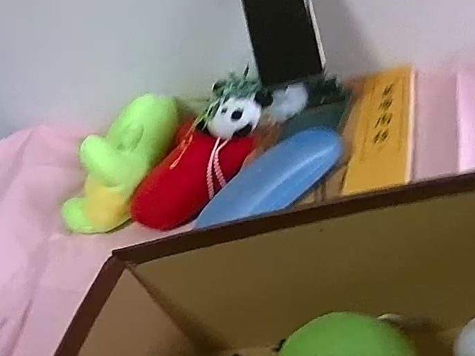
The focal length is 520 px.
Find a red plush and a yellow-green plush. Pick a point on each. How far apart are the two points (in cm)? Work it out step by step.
Red plush: at (201, 163), depth: about 51.9 cm
Yellow-green plush: at (117, 159), depth: about 52.9 cm
Gap in the image plane: about 9.0 cm
Depth gap = 52.9 - 51.9 = 1.0 cm
Distance = sqrt(gap in the image plane^2 + depth gap^2) = sqrt(9.0^2 + 1.0^2) = 9.1 cm
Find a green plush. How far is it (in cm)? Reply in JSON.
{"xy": [355, 353], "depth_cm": 22.6}
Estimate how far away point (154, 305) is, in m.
0.34
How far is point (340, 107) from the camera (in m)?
0.52
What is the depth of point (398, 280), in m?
0.27
